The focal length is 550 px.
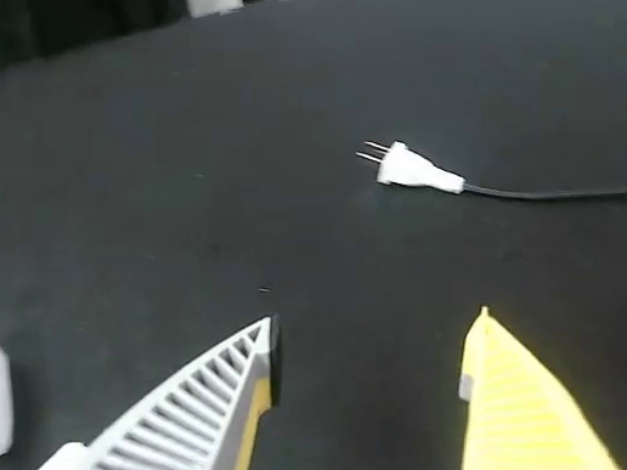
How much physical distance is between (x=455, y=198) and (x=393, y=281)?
61 millimetres

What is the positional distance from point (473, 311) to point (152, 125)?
21.6 centimetres

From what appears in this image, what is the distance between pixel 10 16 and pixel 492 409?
0.48m

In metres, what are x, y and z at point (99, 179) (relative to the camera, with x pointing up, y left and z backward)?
(0.031, 0.119, -0.307)

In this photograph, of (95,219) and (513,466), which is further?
(95,219)

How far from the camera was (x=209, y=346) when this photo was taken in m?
0.23

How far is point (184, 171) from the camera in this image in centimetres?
30.6

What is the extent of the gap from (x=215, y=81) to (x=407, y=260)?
185 mm

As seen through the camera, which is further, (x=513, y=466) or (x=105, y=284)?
(x=105, y=284)

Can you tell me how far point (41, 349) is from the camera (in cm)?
23.9

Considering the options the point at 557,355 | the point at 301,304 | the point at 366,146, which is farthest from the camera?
the point at 366,146

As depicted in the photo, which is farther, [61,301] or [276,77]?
[276,77]

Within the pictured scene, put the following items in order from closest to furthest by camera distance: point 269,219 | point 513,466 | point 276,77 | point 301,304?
point 513,466, point 301,304, point 269,219, point 276,77

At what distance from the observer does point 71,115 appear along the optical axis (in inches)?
13.59

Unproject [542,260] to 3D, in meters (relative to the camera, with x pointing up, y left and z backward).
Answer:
(-0.011, -0.103, -0.251)

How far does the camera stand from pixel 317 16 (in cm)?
40.3

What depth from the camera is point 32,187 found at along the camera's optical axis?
12.05 inches

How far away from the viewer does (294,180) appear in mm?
295

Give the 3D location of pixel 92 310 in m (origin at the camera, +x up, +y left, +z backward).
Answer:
(-0.034, 0.100, -0.250)

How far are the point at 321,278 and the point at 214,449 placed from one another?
0.17 meters

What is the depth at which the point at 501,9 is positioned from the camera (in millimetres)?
391

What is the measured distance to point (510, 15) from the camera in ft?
1.26
